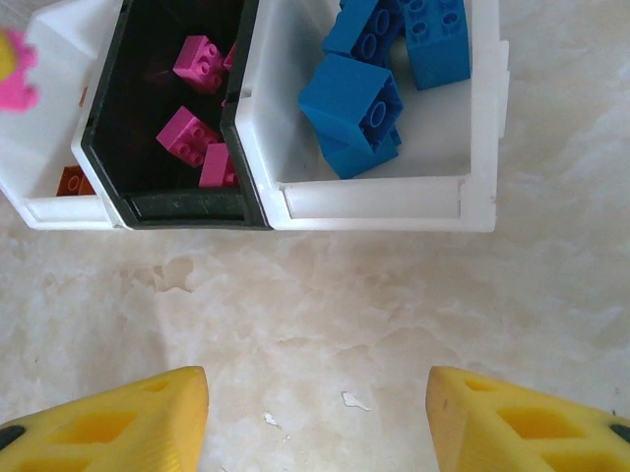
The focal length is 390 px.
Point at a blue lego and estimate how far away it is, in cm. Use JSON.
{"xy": [350, 102], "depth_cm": 18.4}
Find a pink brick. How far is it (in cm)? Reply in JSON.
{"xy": [184, 137], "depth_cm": 27.7}
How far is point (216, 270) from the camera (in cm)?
27.4
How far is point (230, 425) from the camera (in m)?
0.238
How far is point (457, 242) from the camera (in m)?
0.212
